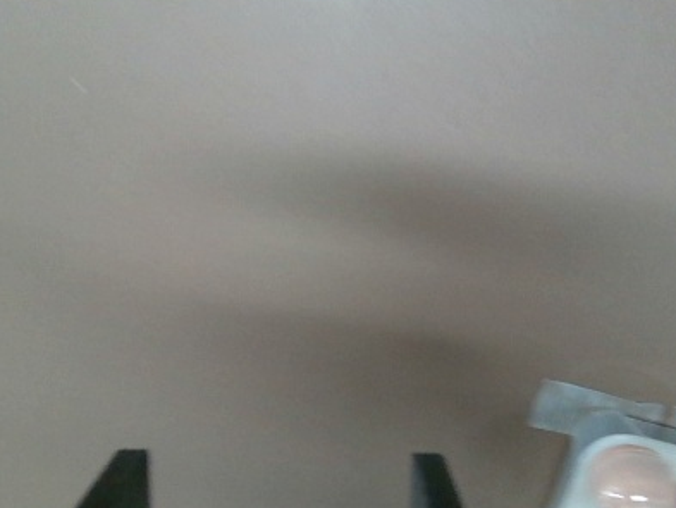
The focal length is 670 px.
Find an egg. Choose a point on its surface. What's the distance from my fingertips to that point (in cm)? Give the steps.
Where the fingertips would meet: pixel (280, 481), depth ≈ 16.4 cm
Egg: pixel (632, 484), depth ≈ 33.0 cm
Forward = object depth - fingertip depth = 33.0 - 16.4 = 16.6 cm
Right of the fingertips ≈ 16.5 cm
Down from the fingertips ≈ 6.5 cm
Distance = √(forward² + right² + down²) = √(16.6² + 16.5² + 6.5²) = 24.3 cm
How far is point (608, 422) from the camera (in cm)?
36.4
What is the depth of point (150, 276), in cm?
38.4
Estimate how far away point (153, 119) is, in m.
0.361
